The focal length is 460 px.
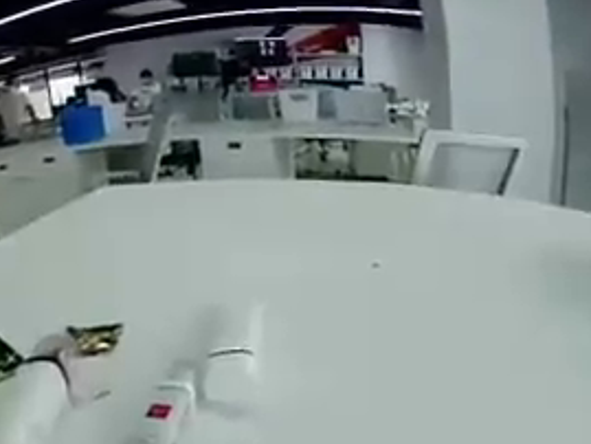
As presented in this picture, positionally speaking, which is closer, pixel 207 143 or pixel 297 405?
pixel 297 405

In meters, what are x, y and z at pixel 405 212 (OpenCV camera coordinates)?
(0.222, -0.028, 0.920)

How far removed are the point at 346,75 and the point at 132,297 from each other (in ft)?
19.787

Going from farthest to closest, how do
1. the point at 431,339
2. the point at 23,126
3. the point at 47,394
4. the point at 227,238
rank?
the point at 23,126 > the point at 227,238 > the point at 431,339 > the point at 47,394

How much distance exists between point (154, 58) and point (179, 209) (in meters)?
5.511

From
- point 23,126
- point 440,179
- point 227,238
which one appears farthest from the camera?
point 23,126

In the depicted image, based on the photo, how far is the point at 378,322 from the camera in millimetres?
480

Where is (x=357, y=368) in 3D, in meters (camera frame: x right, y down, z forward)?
(0.058, 0.125, 0.396)

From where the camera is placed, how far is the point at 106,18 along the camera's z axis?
544.6 centimetres

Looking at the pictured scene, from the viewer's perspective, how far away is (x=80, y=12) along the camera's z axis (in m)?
5.103

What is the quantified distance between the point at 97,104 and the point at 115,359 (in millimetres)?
3134

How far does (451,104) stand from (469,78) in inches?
8.12

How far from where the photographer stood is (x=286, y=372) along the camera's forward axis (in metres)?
0.386

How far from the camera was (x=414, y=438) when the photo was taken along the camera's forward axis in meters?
0.309

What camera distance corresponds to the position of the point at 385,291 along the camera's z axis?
553 millimetres

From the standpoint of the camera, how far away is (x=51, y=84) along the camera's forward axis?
5320 mm

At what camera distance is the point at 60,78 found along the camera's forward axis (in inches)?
211.67

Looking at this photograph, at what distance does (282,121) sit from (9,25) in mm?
3999

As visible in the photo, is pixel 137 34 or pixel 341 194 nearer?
pixel 341 194

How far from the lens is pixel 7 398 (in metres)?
0.278

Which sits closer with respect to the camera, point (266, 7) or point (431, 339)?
point (431, 339)

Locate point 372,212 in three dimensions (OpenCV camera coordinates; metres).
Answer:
(0.153, -0.024, 0.914)

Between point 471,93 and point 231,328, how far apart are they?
256.1cm
